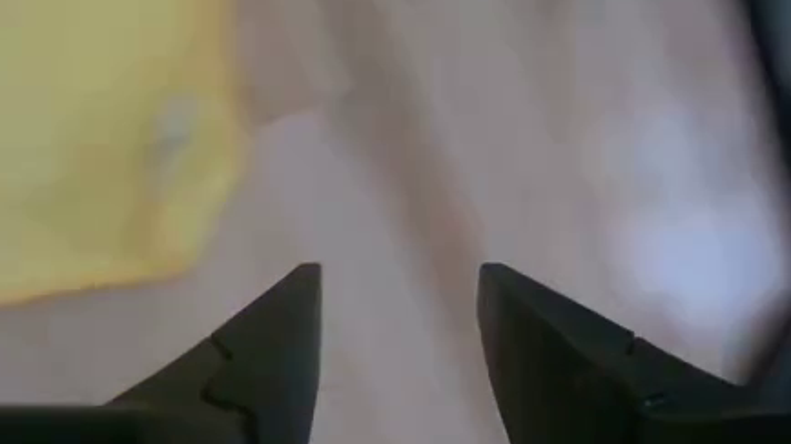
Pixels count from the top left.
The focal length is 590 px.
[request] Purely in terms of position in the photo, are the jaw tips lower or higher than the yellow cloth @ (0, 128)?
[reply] lower
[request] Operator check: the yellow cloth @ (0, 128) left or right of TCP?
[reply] left
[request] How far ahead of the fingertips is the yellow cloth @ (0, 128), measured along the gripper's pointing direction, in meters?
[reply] 0.073
